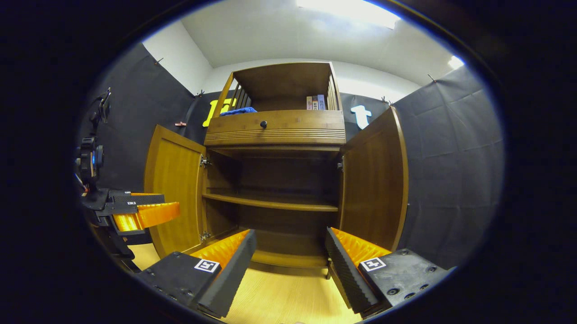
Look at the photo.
| which farther point column 354, row 251 vs point column 261, row 178 | Point column 261, row 178. |
| closer to camera (point column 356, row 94 vs point column 315, row 215) | Point column 315, row 215. |
| point column 281, row 182 distance from lens | 83.4 centimetres. |
| point column 212, row 234 depth from viewpoint | 54.1 centimetres. |
| point column 410, row 164 depth value | 78.8 centimetres. |
| range point column 315, row 215 to point column 212, row 234 | 57.0 centimetres. |
